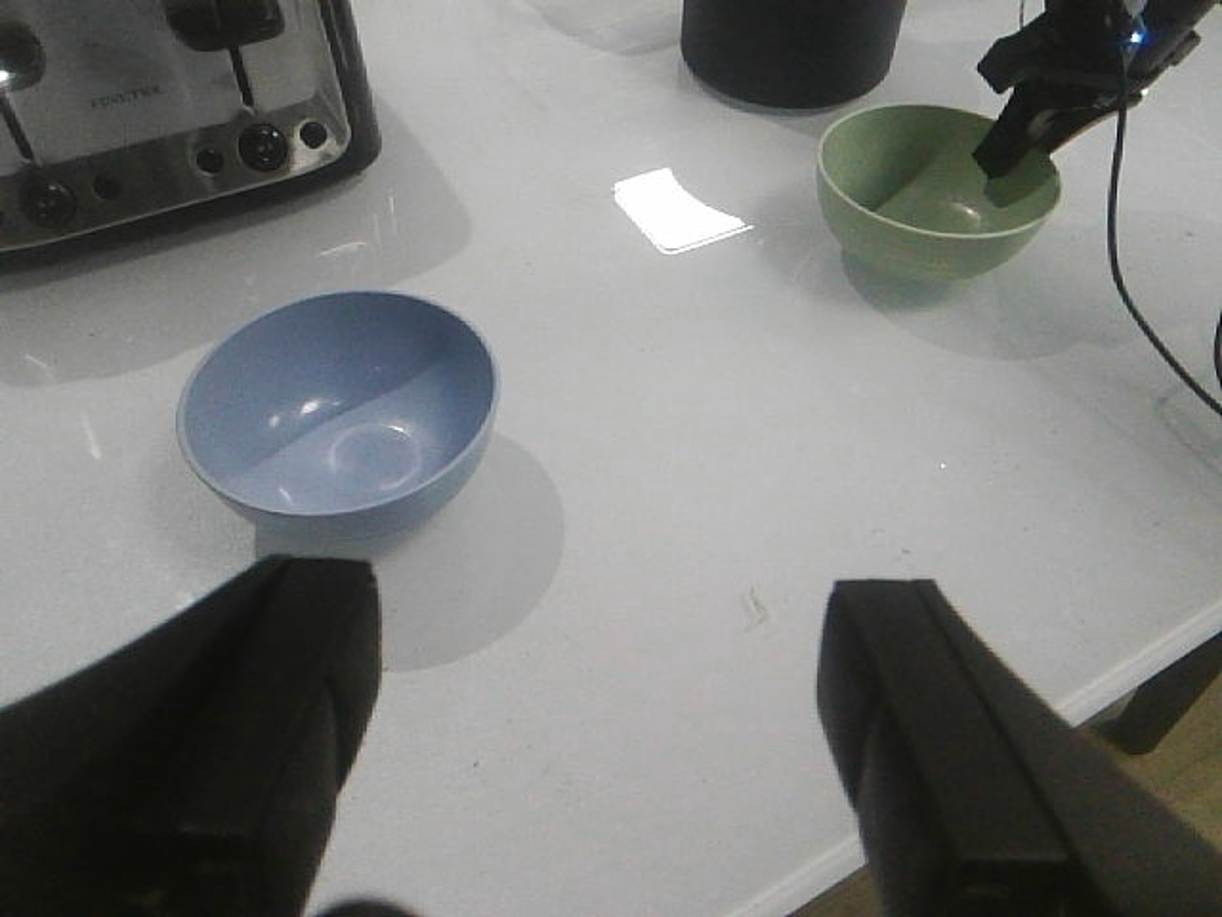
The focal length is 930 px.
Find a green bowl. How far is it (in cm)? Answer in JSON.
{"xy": [909, 205], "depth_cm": 57.9}
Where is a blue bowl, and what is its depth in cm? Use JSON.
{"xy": [337, 421], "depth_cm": 44.6}
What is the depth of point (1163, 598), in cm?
40.0
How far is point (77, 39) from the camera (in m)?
0.460
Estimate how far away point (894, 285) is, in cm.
53.7
